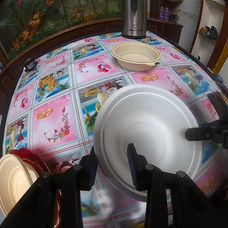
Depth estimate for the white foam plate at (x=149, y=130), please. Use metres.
0.169m

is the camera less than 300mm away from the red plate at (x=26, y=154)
Yes

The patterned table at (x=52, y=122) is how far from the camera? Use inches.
8.7in

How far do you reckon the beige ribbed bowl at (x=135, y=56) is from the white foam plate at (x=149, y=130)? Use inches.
10.6in

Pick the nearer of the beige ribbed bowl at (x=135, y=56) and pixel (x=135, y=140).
Pixel (x=135, y=140)

